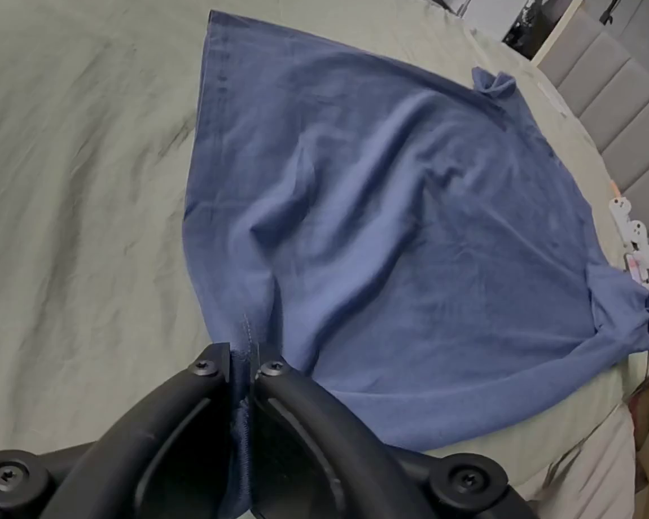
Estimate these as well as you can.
the spot at pixel (74, 193) depth (from camera)	16.2 centimeters
the spot at pixel (286, 39) depth from viewpoint	32.8 centimeters
the spot at pixel (136, 42) camera range	24.0 centimeters
camera-to-spot at pixel (352, 81) distance	34.0 centimeters
the spot at pixel (352, 81) → the spot at pixel (321, 189) length	18.4 centimeters
depth to the spot at pixel (321, 189)	24.3 centimeters
